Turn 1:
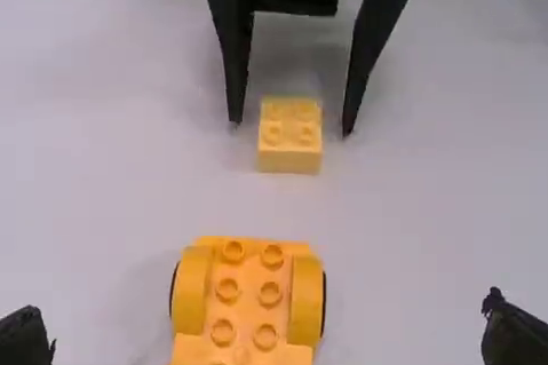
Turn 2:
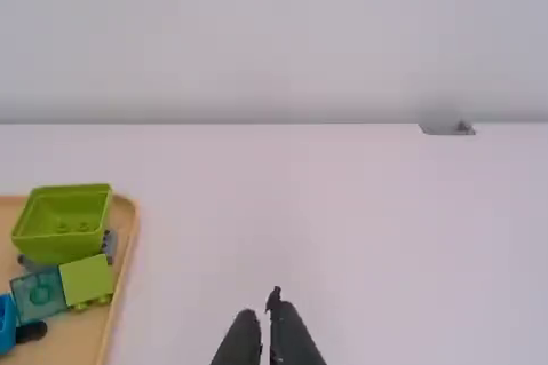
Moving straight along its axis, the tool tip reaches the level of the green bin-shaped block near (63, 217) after 24 centimeters.
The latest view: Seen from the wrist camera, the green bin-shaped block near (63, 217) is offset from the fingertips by 17 centimeters left.
